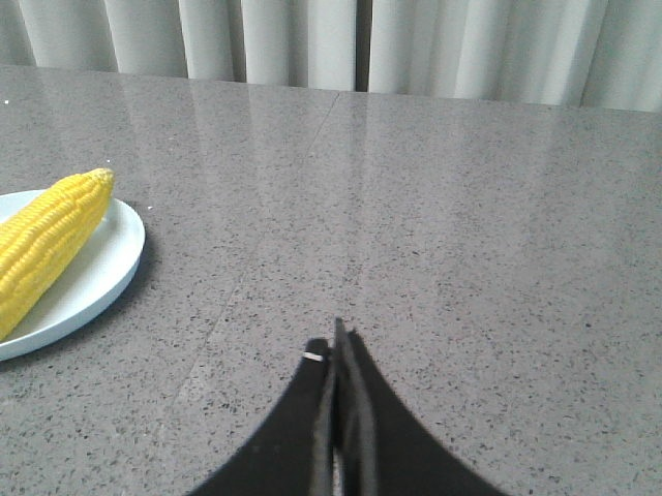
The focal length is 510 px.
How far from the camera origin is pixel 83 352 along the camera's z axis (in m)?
0.309

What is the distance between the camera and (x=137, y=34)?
72.9 centimetres

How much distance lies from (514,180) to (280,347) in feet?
0.984

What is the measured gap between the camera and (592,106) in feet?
2.243

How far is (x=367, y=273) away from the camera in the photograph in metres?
0.373

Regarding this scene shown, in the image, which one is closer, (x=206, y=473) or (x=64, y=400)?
(x=206, y=473)

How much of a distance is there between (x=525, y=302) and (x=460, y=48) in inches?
16.66

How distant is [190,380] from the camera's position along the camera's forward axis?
29.2cm

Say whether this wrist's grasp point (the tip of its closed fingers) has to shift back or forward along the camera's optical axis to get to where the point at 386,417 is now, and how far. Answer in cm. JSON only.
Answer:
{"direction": "back", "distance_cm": 3.7}

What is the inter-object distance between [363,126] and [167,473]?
0.444 m

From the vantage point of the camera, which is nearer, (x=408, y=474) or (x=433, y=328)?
(x=408, y=474)

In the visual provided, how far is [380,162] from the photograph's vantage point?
52.3cm

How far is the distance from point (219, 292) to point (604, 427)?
0.798 feet

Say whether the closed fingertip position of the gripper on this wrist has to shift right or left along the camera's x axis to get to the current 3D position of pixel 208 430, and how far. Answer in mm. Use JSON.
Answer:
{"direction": "left", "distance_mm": 65}

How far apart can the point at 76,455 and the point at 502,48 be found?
0.640m

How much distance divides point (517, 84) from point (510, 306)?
443 millimetres

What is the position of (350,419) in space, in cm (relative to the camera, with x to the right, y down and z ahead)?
(0.4, 2.9, 8.2)

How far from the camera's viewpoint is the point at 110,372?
0.297 m

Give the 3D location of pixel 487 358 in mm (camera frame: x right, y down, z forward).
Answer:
(96, 73, 308)

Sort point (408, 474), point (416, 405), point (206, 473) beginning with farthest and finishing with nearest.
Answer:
point (416, 405), point (206, 473), point (408, 474)

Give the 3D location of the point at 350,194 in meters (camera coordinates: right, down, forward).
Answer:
(0.021, -0.038, 0.468)

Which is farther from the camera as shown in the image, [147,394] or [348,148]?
[348,148]

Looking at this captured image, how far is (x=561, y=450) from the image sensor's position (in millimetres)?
258

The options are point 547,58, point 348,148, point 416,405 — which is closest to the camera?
point 416,405

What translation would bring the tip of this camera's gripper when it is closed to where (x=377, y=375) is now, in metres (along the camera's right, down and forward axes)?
(0.006, -0.006, -0.023)

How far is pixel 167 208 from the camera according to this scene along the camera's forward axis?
0.446m

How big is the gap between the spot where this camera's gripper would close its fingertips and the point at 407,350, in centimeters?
20.3
